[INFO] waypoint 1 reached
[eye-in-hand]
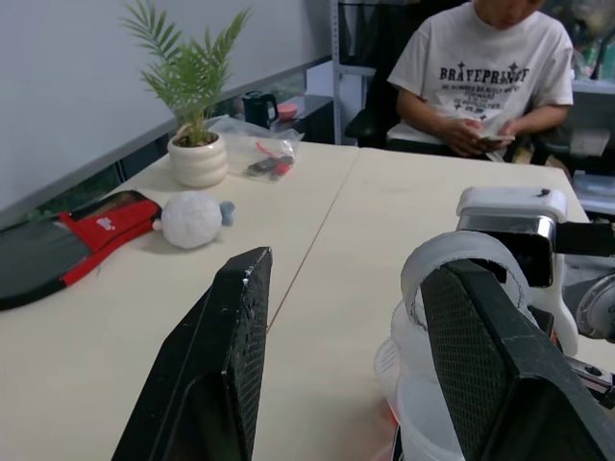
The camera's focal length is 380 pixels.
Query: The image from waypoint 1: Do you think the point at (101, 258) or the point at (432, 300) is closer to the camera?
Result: the point at (432, 300)
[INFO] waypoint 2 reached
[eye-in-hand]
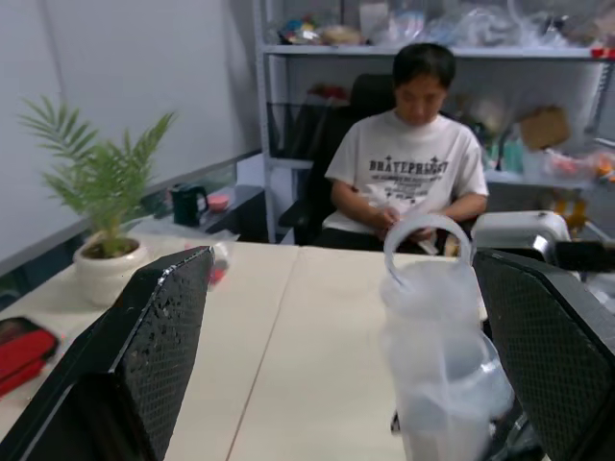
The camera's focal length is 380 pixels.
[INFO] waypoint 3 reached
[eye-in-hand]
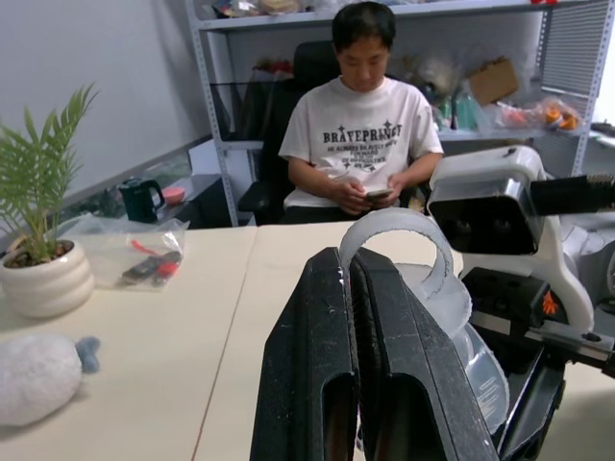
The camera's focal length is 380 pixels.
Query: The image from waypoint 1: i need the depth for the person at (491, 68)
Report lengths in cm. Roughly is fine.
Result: 115 centimeters
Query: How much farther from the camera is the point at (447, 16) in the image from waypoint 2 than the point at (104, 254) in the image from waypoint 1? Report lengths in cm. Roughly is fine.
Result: 87 centimeters
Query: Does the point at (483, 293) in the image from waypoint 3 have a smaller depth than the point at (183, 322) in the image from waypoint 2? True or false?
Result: false
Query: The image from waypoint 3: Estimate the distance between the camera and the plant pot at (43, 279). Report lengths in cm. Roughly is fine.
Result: 47 centimeters
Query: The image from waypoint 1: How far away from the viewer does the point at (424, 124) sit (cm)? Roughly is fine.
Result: 123 centimeters
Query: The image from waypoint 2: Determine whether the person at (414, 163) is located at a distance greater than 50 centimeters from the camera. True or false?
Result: true
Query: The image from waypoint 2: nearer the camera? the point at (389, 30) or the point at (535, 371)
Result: the point at (535, 371)
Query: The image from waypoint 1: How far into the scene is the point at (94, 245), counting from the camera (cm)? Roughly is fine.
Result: 51 centimeters
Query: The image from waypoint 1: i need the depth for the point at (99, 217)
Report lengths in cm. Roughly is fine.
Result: 55 centimeters
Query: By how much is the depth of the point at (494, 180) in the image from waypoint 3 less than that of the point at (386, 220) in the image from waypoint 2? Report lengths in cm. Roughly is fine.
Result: 103 centimeters
